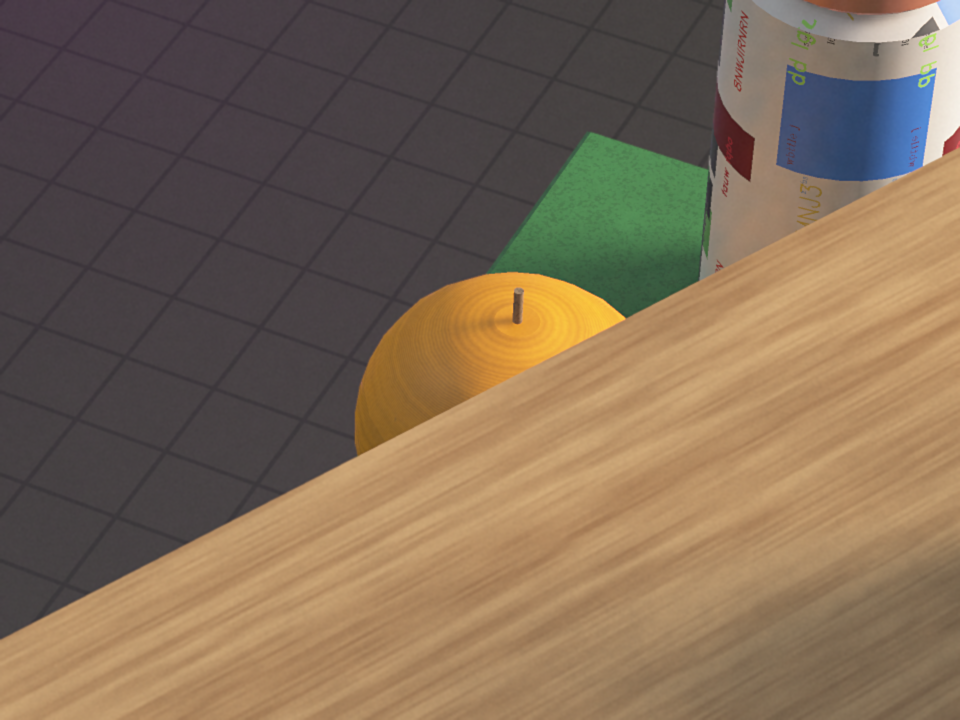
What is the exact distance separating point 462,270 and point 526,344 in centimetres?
112.2

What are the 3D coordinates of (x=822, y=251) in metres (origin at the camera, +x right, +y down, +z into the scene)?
(0.060, -0.019, 0.677)

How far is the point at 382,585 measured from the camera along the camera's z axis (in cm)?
61.5

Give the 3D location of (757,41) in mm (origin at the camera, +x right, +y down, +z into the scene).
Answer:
(70, -81, 974)

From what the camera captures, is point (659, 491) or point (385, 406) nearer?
point (659, 491)

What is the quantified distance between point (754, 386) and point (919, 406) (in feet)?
0.09

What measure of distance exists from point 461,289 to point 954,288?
314 millimetres

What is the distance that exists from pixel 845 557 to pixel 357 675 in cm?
8.3

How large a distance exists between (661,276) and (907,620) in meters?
0.47

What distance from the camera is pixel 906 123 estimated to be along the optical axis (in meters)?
0.98

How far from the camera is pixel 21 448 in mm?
1963

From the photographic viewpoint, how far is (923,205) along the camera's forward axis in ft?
2.25

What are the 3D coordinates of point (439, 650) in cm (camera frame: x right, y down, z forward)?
(-0.6, 4.6, 60.5)

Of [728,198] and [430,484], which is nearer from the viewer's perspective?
[430,484]

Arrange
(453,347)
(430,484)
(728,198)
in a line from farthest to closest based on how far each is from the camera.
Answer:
(728,198) → (453,347) → (430,484)

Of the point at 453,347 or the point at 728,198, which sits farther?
the point at 728,198

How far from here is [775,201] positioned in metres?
1.00

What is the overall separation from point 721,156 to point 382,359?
113 mm

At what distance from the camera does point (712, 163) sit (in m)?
1.02

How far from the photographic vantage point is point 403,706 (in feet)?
1.96

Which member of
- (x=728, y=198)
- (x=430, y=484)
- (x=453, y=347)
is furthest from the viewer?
(x=728, y=198)

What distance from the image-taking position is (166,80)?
7.161 feet

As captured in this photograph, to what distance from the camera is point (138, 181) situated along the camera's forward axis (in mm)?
2118
